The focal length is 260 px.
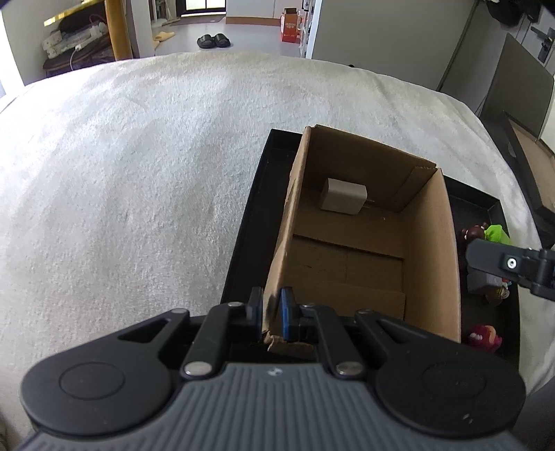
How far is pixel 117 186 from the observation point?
307mm

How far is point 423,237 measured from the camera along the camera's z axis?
0.817ft

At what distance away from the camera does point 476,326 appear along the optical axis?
0.234m

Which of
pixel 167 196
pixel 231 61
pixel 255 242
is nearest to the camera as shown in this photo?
pixel 255 242

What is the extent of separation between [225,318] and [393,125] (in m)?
0.506

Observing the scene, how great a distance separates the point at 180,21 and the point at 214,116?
9.494 feet

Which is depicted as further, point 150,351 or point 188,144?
point 188,144

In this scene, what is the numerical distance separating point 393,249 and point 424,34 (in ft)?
5.377

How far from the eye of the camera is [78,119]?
0.400m

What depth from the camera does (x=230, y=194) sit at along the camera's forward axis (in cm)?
31.3

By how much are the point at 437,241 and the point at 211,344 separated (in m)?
0.238

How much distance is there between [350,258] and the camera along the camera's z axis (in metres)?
0.275

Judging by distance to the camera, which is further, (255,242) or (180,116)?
(180,116)

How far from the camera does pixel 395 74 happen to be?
1.337 m

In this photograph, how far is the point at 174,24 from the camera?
200.3cm

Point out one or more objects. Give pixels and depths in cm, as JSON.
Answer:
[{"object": "orange carton", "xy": [290, 29], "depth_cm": 162.0}, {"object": "open brown cardboard box", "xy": [430, 249], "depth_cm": 23.0}, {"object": "wide cream fleecy blanket", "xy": [131, 194], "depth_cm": 30.3}, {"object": "small beige square wall charger", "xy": [342, 201], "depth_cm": 28.3}]

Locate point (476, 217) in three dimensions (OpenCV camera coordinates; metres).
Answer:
(0.343, -0.023, 0.336)

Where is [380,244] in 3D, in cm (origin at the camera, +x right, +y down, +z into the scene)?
(12.6, 1.5, 28.5)
